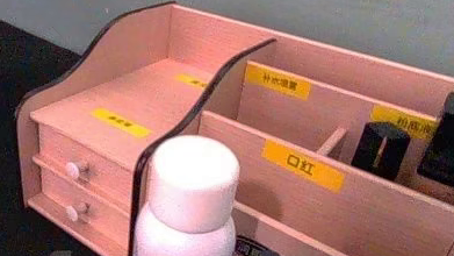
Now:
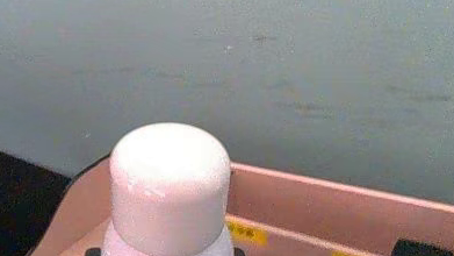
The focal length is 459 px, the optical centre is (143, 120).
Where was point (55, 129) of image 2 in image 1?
[70, 1]
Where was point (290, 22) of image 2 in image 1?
out of view
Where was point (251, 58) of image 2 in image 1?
out of view
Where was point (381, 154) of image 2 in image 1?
[415, 51]
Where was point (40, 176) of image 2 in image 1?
[44, 47]
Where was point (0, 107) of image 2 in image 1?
out of view
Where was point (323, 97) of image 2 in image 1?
out of view
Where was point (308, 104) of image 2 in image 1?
out of view
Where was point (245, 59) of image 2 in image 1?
out of view
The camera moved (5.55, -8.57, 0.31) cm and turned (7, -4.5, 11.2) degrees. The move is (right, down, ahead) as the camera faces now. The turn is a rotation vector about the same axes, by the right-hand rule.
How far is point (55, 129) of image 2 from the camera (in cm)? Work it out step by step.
In image 1: (70, 1)
Lens distortion: small
Corrected for the turn = (70, 1) rotated by (-7, 4.5, -11.2) degrees = (92, 72)
Disparity in y = 72 − 129 = -57 px
Pixels from centre = 72 − 120 = -48 px
Depth = (focal length × move down − pixels from centre × move ahead) / disparity = (459 × (-8.57) − (-48) × 0.31) / (-57) = (-3933.63 − (-14.88)) / (-57) = -3918.75 / (-57) = 68.8 cm
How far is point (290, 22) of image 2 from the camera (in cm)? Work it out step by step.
In image 1: out of view, so can't triangulate
Depth ≈ 37.5 cm
